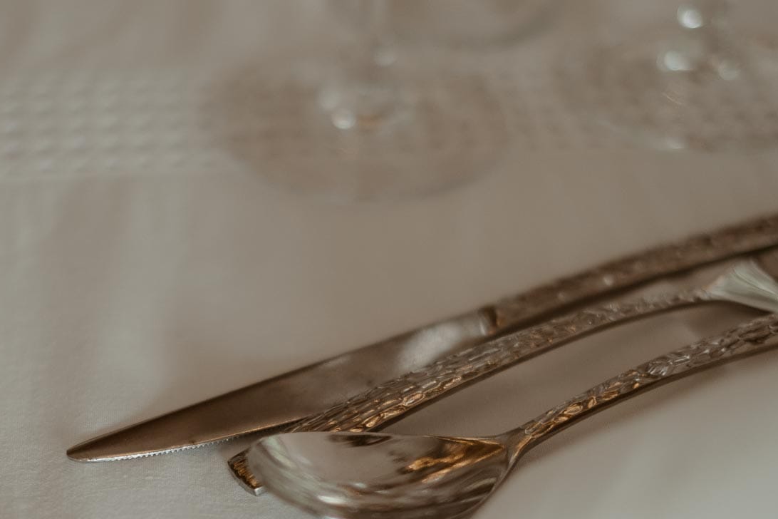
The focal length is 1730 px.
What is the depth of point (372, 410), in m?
0.368
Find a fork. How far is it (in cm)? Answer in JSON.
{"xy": [743, 283], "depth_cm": 40.3}
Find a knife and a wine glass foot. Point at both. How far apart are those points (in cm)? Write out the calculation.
Knife: pixel (441, 343), depth ~ 39.6 cm
Wine glass foot: pixel (358, 134), depth ~ 46.2 cm
Difference in the image plane ~ 6.1 cm
Depth difference = 46.2 - 39.6 = 6.6 cm
Straight-line distance = sqrt(difference in the image plane**2 + depth difference**2) = sqrt(6.1**2 + 6.6**2) = 9.0 cm
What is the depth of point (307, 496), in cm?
34.9
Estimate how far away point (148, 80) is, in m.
0.481
